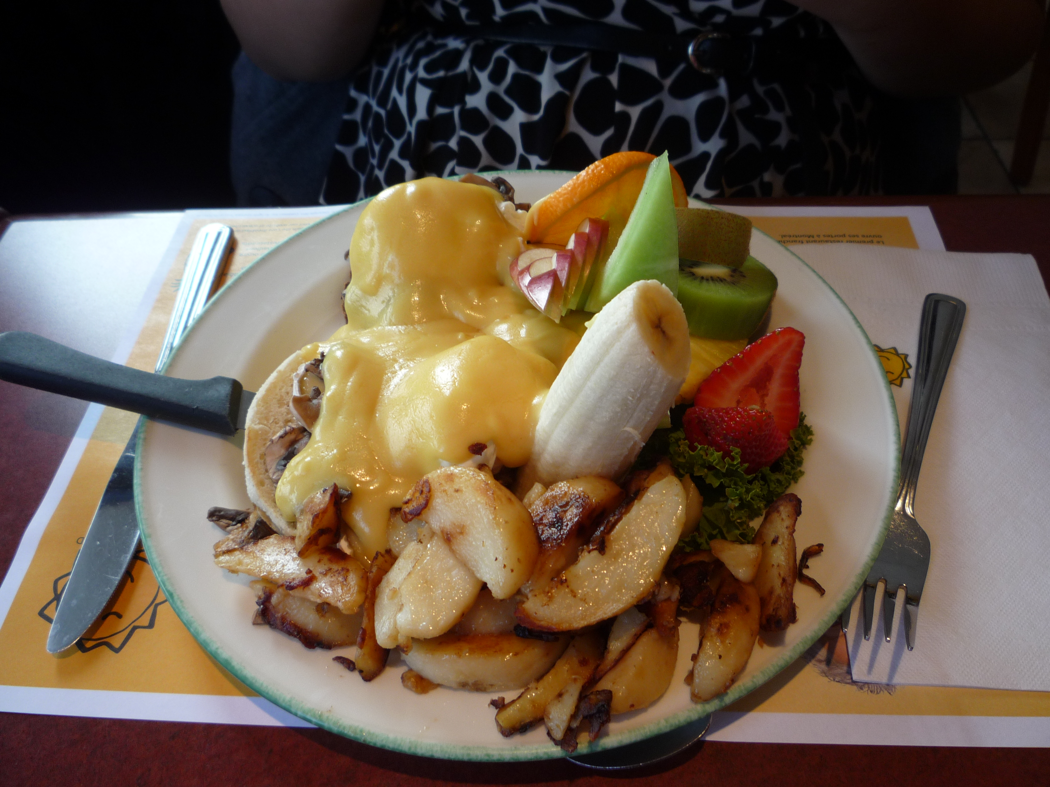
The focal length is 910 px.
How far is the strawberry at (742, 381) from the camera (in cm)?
32.5
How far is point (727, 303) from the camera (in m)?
0.344
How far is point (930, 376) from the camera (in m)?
0.314
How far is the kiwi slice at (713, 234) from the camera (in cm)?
37.2
